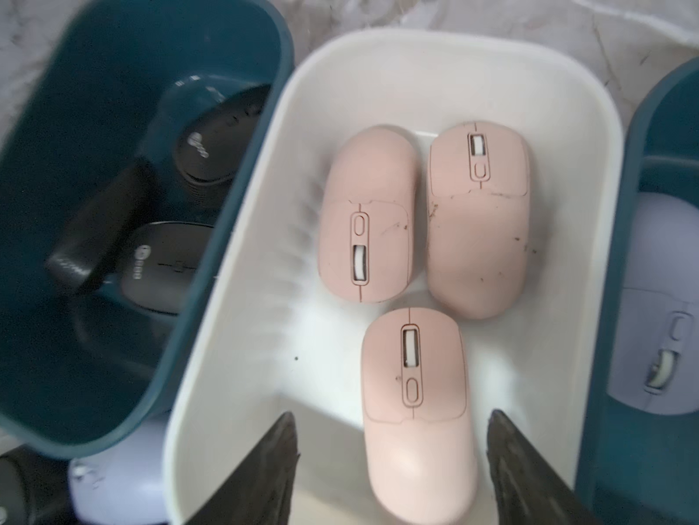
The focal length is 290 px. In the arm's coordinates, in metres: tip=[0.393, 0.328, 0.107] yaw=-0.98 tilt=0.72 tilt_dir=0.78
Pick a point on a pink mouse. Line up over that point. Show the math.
Pink mouse: at (415, 392)
Spot straight below the gripper: (411, 400)
Offset right in the picture ~ 0.002 m
Offset up in the picture ~ 0.003 m
Picture right, in the arm's axes = (cos(yaw), sin(yaw)) = (cos(-0.98), sin(-0.98)) = (0.557, -0.830)
Picture up, in the arm's axes = (-sin(yaw), cos(yaw)) = (0.830, 0.557)
Move = offset right * picture right + offset up * picture up = 0.002 * (0.557, -0.830) + 0.003 * (0.830, 0.557) = (0.004, 0.000) m
Goal = tip + move = (0.393, 0.328) + (0.004, 0.000) = (0.397, 0.328) m
Length of the move = sqrt(0.004**2 + 0.000**2) = 0.004 m
Lined up to begin with (within 0.02 m)? 0.004 < 0.02, so yes
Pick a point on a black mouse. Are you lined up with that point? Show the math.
Black mouse: at (162, 252)
Spot straight below the gripper: (411, 400)
Offset right in the picture ~ -0.155 m
Offset up in the picture ~ 0.075 m
Picture right, in the arm's axes = (cos(yaw), sin(yaw)) = (cos(-0.98), sin(-0.98)) = (0.557, -0.830)
Picture up, in the arm's axes = (-sin(yaw), cos(yaw)) = (0.830, 0.557)
Move = offset right * picture right + offset up * picture up = -0.155 * (0.557, -0.830) + 0.075 * (0.830, 0.557) = (-0.024, 0.170) m
Goal = tip + move = (0.393, 0.328) + (-0.024, 0.170) = (0.369, 0.498) m
Length of the move = sqrt((-0.024)**2 + 0.170**2) = 0.172 m
Lined up (within 0.02 m)? 0.172 >= 0.02, so no
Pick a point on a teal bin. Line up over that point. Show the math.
Teal bin: at (83, 362)
Spot straight below the gripper: (411, 400)
Offset right in the picture ~ -0.222 m
Offset up in the picture ~ 0.012 m
Picture right, in the arm's axes = (cos(yaw), sin(yaw)) = (cos(-0.98), sin(-0.98)) = (0.557, -0.830)
Picture up, in the arm's axes = (-sin(yaw), cos(yaw)) = (0.830, 0.557)
Move = offset right * picture right + offset up * picture up = -0.222 * (0.557, -0.830) + 0.012 * (0.830, 0.557) = (-0.114, 0.191) m
Goal = tip + move = (0.393, 0.328) + (-0.114, 0.191) = (0.279, 0.519) m
Length of the move = sqrt((-0.114)**2 + 0.191**2) = 0.222 m
Lined up to begin with (within 0.02 m)? 0.222 >= 0.02, so no
